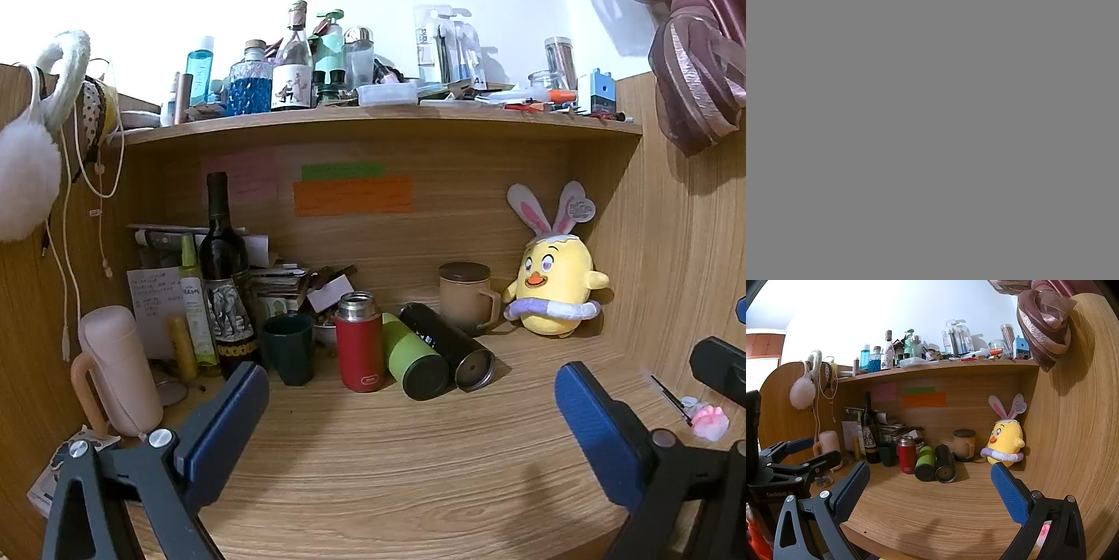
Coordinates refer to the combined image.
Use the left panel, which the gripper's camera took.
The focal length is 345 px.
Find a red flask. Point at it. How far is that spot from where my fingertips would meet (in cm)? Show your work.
Where the fingertips would meet: pixel (411, 357), depth ~ 13.1 cm
Red flask: pixel (359, 342), depth ~ 42.0 cm
Forward = object depth - fingertip depth = 42.0 - 13.1 = 28.9 cm
Right of the fingertips ~ -6.4 cm
Down from the fingertips ~ 5.8 cm
Distance = sqrt(forward**2 + right**2 + down**2) = sqrt(28.9**2 + (-6.4)**2 + 5.8**2) = 30.2 cm
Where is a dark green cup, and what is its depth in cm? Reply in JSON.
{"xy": [290, 349], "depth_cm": 42.2}
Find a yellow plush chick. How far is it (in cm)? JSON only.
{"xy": [555, 291], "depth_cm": 52.7}
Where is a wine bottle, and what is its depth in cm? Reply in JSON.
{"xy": [224, 275], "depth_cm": 39.6}
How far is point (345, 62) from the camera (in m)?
0.437
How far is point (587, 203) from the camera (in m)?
0.568
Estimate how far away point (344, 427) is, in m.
0.368
